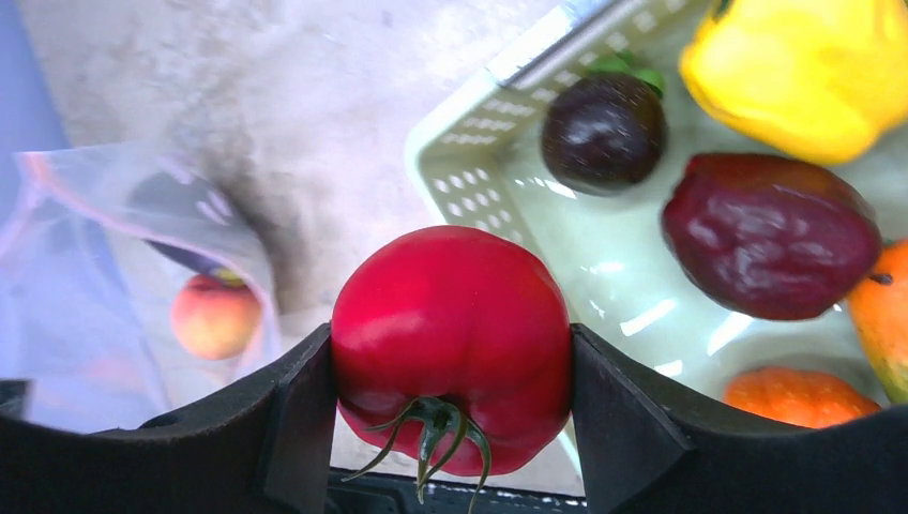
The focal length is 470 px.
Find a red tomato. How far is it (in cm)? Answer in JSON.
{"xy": [450, 332], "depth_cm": 11.8}
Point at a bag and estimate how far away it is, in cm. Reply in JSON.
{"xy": [96, 268], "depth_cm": 57.7}
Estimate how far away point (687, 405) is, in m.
0.08
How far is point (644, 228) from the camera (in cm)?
27.4
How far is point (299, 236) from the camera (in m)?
0.41
